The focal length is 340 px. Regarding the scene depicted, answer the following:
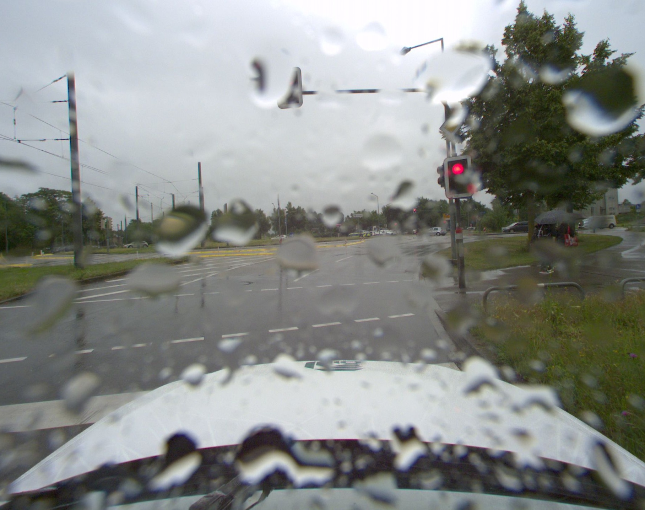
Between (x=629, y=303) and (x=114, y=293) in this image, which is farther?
(x=114, y=293)

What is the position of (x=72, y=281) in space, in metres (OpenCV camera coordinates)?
(-7.31, 0.74, 10.32)

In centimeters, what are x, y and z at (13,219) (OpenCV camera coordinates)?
(-6401, -751, 7234)

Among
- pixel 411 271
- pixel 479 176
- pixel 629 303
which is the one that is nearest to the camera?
pixel 629 303

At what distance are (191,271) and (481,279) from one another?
404 inches

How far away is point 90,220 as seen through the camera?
73.9 metres

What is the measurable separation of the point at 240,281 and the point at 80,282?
4.77 m

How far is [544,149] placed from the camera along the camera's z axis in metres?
13.4

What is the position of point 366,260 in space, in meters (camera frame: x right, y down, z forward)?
(5.90, 0.57, 45.59)

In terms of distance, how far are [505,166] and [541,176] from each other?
15.6 ft

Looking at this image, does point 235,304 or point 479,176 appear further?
point 479,176

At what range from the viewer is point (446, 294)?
25.6 ft

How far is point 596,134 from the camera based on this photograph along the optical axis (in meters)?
13.7

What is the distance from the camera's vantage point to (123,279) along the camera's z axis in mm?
11838

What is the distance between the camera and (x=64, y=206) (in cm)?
7255

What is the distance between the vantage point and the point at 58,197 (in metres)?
73.2

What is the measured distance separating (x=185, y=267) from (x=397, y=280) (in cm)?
961

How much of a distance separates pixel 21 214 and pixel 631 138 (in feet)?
342

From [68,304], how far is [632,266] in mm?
14921

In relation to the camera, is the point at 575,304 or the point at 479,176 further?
the point at 479,176

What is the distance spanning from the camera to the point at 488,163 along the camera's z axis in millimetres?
15653

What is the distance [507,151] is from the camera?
595 inches

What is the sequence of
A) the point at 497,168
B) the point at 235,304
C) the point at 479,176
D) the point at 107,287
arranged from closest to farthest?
1. the point at 235,304
2. the point at 107,287
3. the point at 497,168
4. the point at 479,176
